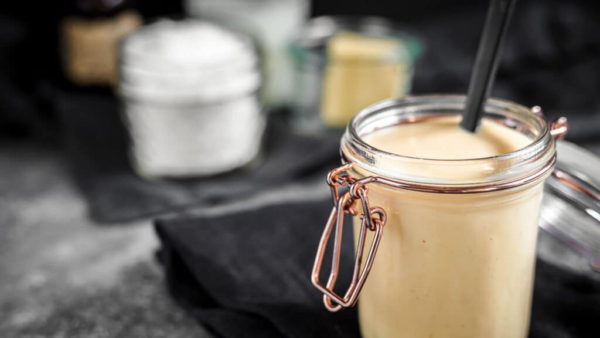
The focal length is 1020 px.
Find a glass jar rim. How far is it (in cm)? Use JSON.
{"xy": [445, 109], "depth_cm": 43.1}
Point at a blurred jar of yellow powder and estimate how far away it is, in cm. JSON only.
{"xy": [349, 68], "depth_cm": 61.5}
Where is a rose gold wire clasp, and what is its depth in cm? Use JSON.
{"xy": [338, 219], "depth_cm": 39.5}
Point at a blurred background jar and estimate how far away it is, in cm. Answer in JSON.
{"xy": [190, 99], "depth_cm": 55.9}
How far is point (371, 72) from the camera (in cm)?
61.2
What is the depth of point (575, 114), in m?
0.624
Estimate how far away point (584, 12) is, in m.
0.680
